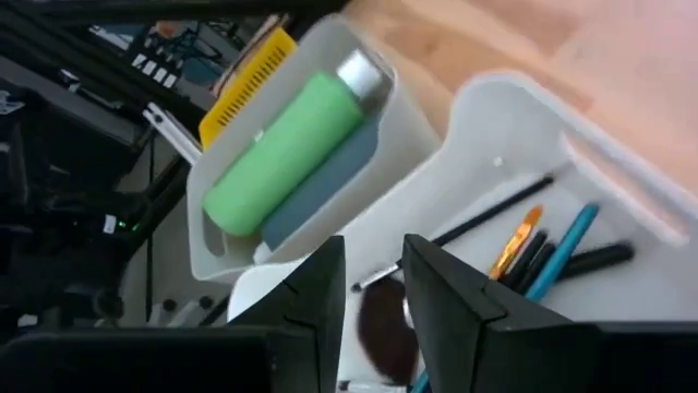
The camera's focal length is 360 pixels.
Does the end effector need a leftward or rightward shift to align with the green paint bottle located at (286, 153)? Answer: Pretty sure it's left.
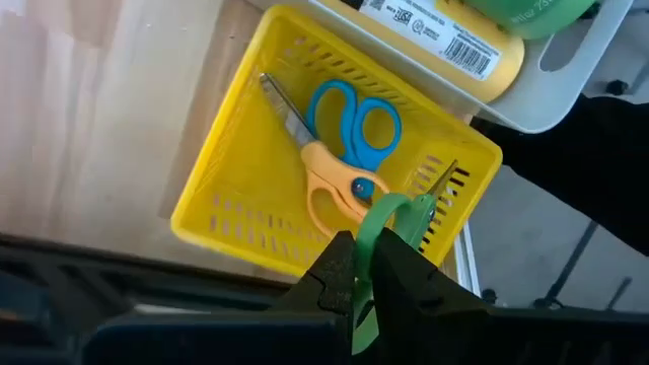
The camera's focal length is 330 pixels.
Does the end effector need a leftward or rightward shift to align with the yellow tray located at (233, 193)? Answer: Pretty sure it's left.
